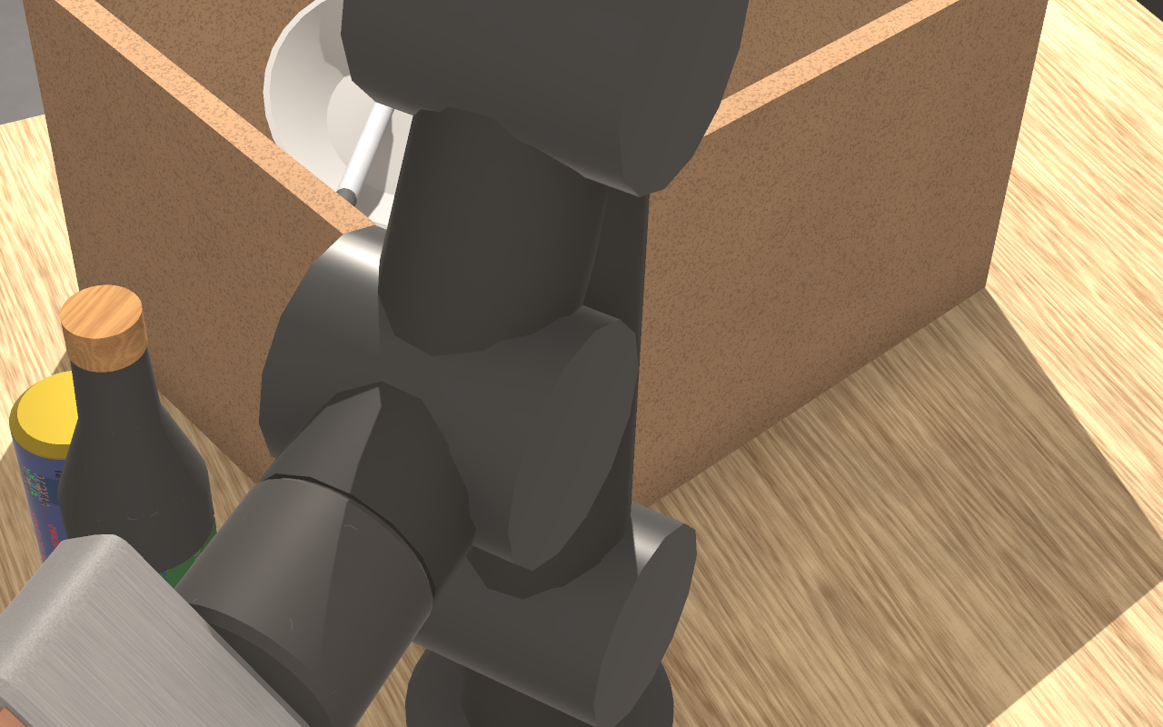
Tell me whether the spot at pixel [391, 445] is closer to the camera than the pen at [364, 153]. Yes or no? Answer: yes
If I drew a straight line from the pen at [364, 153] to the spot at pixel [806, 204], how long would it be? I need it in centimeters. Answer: 21.0
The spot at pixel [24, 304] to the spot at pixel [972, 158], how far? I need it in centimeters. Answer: 51.6
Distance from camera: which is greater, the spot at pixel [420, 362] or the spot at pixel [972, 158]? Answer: spot at pixel [972, 158]
